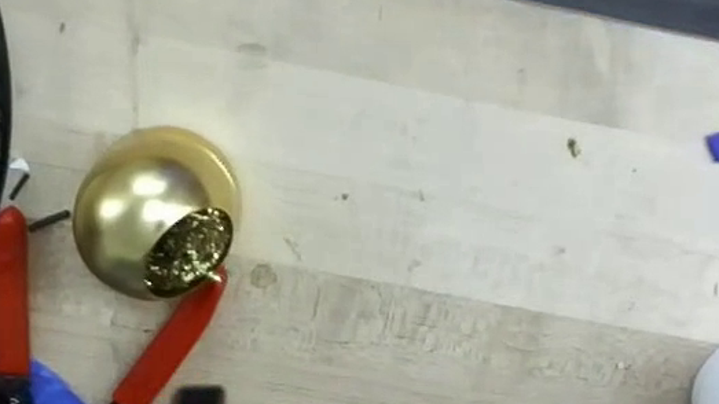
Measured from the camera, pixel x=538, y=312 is 48.5 cm away.
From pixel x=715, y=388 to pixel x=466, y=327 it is 12.0 cm.
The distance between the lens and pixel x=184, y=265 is 41.5 cm.
